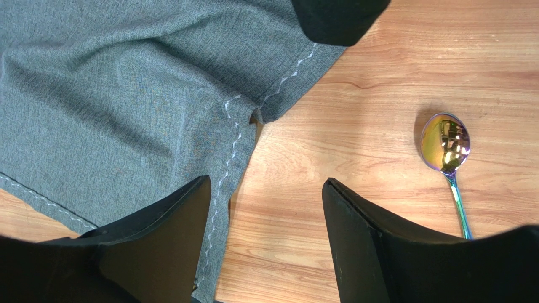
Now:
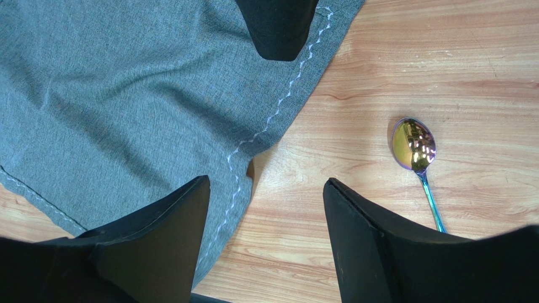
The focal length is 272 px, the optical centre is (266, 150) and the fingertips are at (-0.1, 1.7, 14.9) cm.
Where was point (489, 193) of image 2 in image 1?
[524, 197]
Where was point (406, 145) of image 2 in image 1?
[439, 144]
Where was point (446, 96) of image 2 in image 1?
[485, 88]
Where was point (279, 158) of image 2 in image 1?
[288, 153]
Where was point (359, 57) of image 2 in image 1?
[387, 39]
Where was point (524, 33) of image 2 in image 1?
out of view
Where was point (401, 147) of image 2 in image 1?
[432, 146]
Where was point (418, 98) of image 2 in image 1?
[453, 89]
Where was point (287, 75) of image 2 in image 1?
[297, 51]
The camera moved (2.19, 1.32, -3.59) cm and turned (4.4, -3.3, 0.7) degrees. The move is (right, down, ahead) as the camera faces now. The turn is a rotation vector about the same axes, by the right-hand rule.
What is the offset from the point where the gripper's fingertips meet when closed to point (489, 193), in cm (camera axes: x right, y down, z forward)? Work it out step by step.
Same point in image 1: (524, 197)
Lens distortion: small
Corrected for the turn = (524, 197) rotated by (-4.4, 3.3, -0.7) degrees = (561, 219)
Disparity in x = 561 − 489 = 72 px
Pixels from centre = 561 − 266 = 295 px
Depth = (focal length × move right − pixels from centre × move ahead) ÷ disparity = (272 × 2.19 − 295 × (-3.59)) ÷ 72 = (595.68 − (-1059.05)) ÷ 72 = 1654.73 ÷ 72 = 23.0 cm
Right of the camera ≈ 19.1 cm
Down from the camera ≈ 3.7 cm
Offset = (right, down, depth) − fingertips = (19.1, 3.7, 23.0) − (-0.1, 1.7, 14.9) = (19.2, 2.0, 8.1) cm
If I closed now, would that point be between the fingertips? no
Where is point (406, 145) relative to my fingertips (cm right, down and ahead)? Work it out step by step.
Same point in image 1: (439, 144)
Lens distortion: small
Corrected for the turn = (439, 144) rotated by (-4.4, 3.3, -0.7) degrees = (462, 163)
Disparity in x = 462 − 406 = 56 px
Pixels from centre = 462 − 266 = 196 px
Depth = (focal length × move right − pixels from centre × move ahead) ÷ disparity = (272 × 2.19 − 196 × (-3.59)) ÷ 56 = (595.68 − (-703.64)) ÷ 56 = 1299.32 ÷ 56 = 23.2 cm
Right of the camera ≈ 12.1 cm
Down from the camera ≈ -0.4 cm
Offset = (right, down, depth) − fingertips = (12.1, -0.4, 23.2) − (-0.1, 1.7, 14.9) = (12.2, -2.1, 8.3) cm
If I closed now, would that point be between the fingertips? no
